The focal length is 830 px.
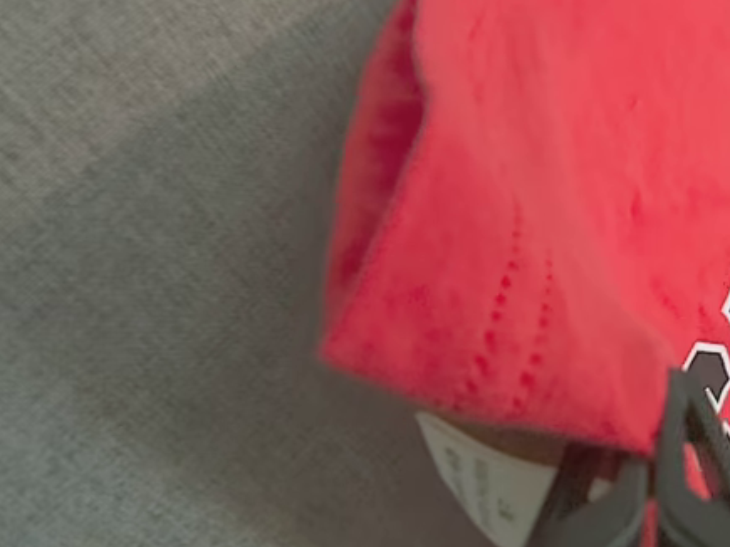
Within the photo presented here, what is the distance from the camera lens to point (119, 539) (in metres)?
0.150

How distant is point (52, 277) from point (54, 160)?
17 millimetres

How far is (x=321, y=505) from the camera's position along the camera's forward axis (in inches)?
6.54

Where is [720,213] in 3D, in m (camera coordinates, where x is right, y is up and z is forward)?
(0.115, 0.021, 0.256)

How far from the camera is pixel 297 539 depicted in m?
0.165

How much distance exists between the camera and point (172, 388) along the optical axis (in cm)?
15.1

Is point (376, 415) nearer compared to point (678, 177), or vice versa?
point (376, 415)

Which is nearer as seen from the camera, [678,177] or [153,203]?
[153,203]

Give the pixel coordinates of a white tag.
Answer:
(489, 489)

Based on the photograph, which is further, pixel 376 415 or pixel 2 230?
pixel 376 415

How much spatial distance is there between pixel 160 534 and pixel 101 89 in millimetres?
73

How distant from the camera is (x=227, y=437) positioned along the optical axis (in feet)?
0.512

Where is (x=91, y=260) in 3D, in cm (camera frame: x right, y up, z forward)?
(-4.0, 0.1, 14.3)

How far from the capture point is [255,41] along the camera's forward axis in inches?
6.15

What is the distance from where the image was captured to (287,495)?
16.3 cm

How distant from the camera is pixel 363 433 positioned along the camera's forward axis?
6.70 inches

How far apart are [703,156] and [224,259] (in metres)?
0.168

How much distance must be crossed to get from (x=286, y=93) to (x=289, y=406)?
0.185 ft
